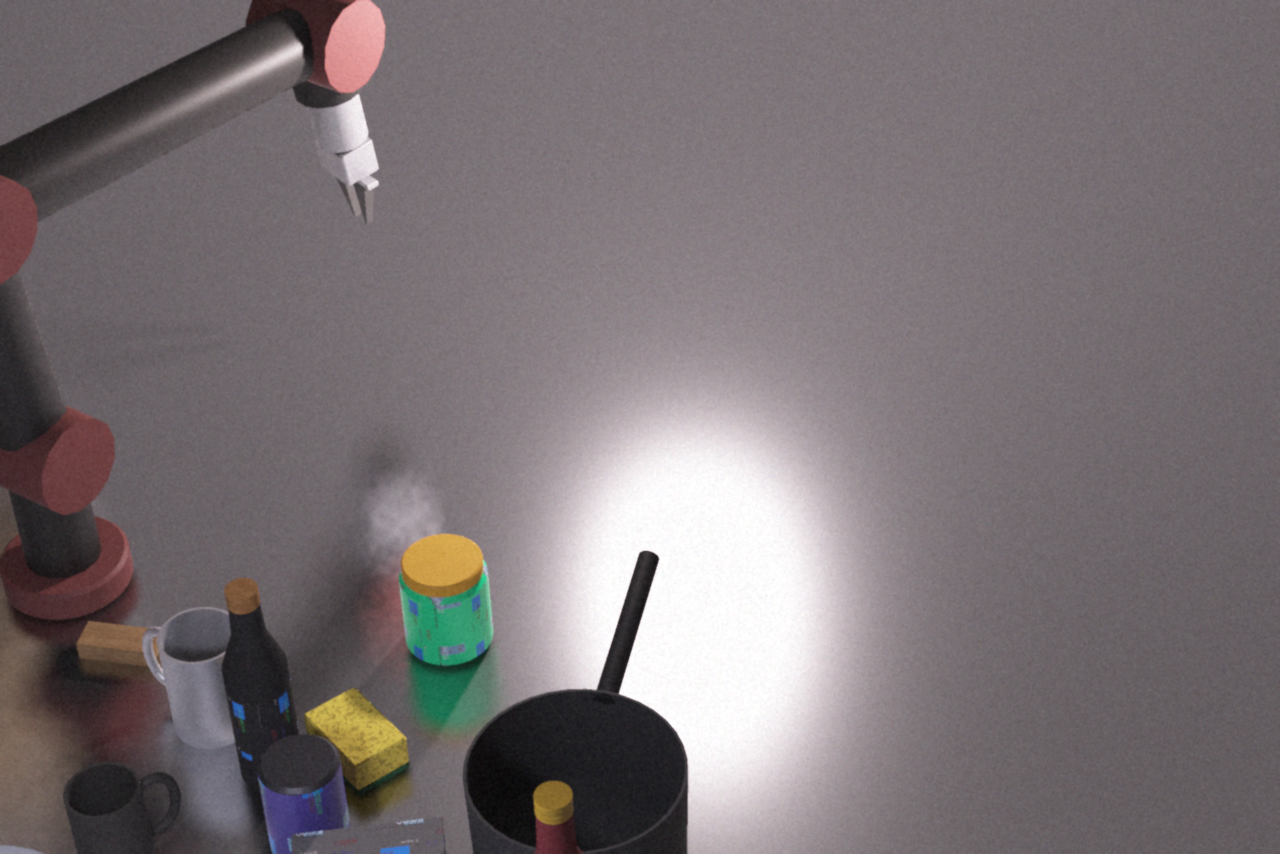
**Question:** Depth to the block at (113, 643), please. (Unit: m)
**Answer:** Approximately 2.41 metres

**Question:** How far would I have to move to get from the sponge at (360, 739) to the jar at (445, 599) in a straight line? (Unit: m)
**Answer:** Approximately 0.16 metres

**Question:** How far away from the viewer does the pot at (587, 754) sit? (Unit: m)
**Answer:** Approximately 2.26 metres

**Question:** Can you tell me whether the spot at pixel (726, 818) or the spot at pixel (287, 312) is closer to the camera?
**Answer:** The spot at pixel (726, 818)

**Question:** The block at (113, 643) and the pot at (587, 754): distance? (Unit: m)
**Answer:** Approximately 0.51 metres

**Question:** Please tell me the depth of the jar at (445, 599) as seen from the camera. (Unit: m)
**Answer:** Approximately 2.35 metres

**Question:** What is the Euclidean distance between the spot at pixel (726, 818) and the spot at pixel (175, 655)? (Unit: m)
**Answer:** Approximately 0.55 metres

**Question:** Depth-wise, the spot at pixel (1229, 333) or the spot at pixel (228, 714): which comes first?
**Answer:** The spot at pixel (228, 714)

